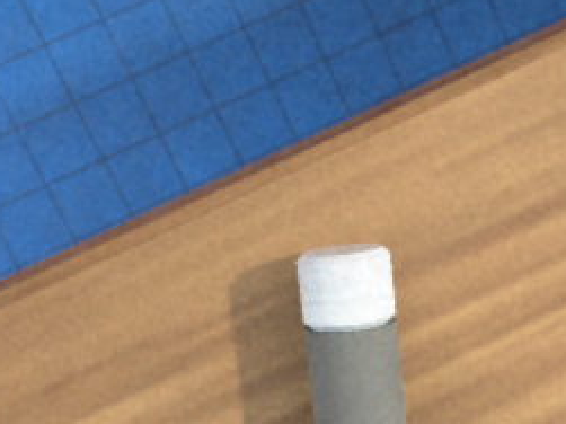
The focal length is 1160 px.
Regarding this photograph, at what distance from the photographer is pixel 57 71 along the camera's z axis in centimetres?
102.5

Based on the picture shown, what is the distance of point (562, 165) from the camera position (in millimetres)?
163

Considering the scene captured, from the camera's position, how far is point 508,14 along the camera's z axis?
3.424 ft

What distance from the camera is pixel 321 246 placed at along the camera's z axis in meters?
0.161

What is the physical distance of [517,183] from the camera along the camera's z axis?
0.162m

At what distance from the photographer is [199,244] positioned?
0.526 ft

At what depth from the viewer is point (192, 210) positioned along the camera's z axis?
161 millimetres
